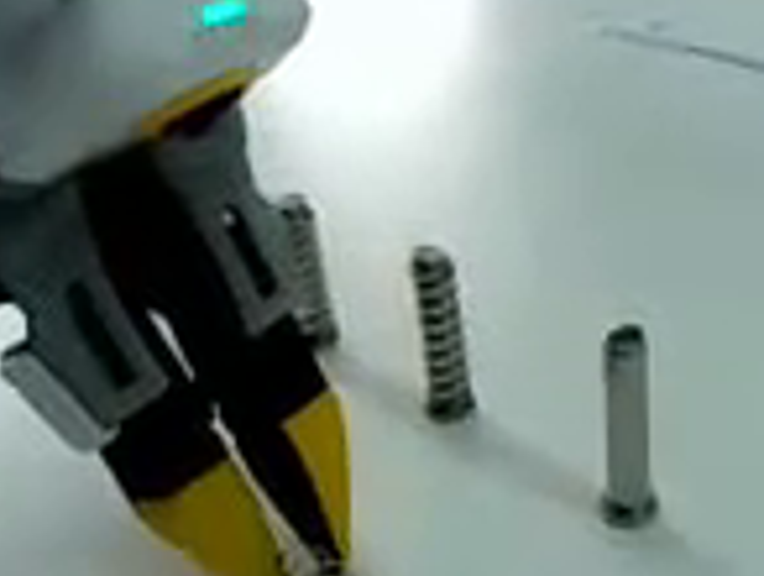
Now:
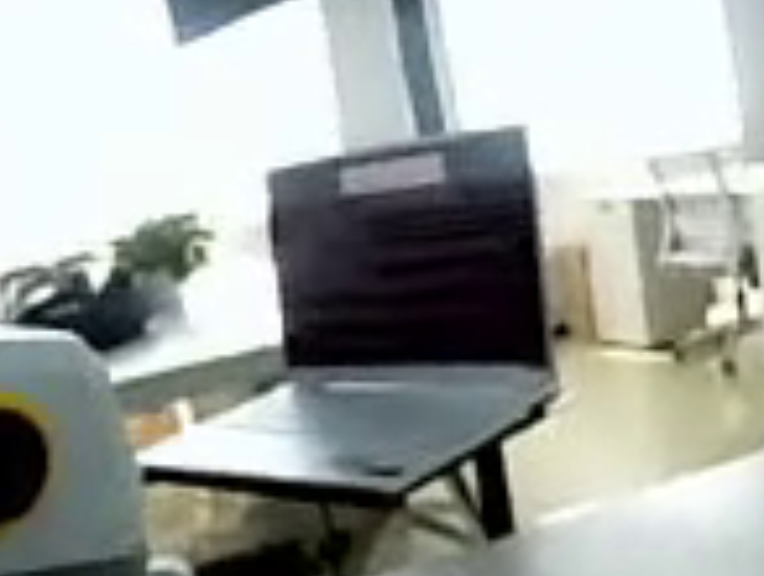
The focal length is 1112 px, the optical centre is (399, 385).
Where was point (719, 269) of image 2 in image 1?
out of view
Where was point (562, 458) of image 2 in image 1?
hidden
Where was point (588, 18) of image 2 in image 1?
out of view
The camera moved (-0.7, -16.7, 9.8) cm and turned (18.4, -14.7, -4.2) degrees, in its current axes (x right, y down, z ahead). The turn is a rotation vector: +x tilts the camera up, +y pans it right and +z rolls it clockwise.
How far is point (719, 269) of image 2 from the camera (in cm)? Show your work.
Match in image 1: out of view, so can't triangulate
Depth: about 446.6 cm
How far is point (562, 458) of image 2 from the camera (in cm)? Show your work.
Match in image 1: hidden, so can't triangulate
Depth: about 361.6 cm
